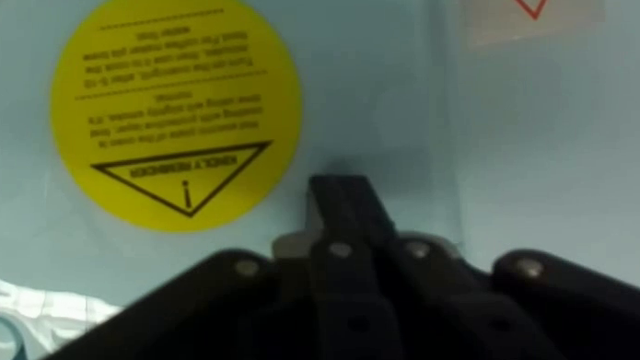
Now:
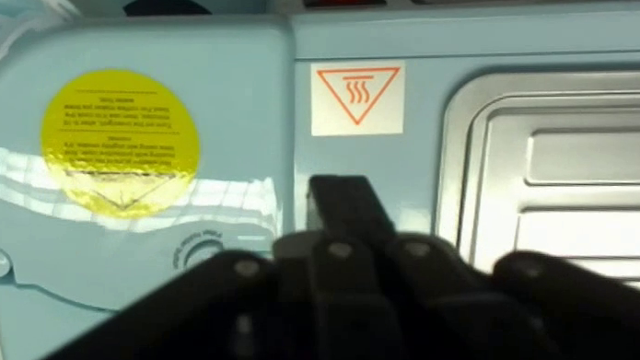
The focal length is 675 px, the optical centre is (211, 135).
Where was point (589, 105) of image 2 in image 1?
out of view
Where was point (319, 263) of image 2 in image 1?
on the gripper
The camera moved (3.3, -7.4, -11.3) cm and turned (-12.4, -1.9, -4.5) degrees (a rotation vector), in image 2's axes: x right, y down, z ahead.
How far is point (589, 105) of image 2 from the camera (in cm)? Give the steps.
Match in image 1: out of view, so can't triangulate
Estimated depth: about 25.3 cm
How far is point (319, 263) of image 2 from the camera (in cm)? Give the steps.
Match in image 1: it moves with the camera, so can't triangulate
Estimated depth: about 12.4 cm
